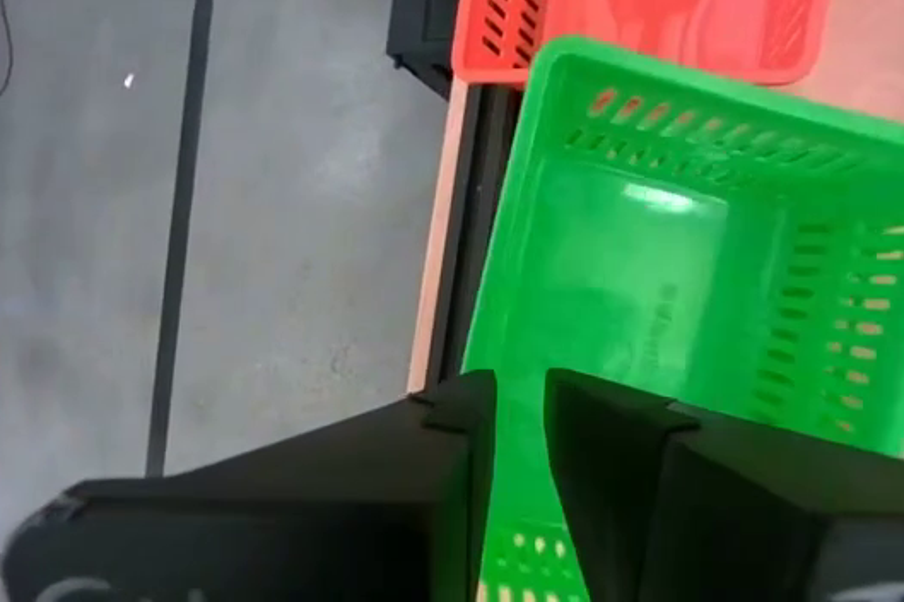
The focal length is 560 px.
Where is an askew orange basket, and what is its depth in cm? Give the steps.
Location: (742, 31)
Edges: (455, 36), (821, 36)
Size in the image = 821 - 455 = 366 px
Real size ≈ 12.2 cm
Distance = focal length × real size / size in the image = 560 × 12.2 / 366 = 18.7 cm
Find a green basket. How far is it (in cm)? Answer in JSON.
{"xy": [730, 233], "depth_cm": 19.0}
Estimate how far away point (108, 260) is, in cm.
157.9
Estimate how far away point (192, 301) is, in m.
1.440
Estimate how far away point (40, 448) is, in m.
1.707
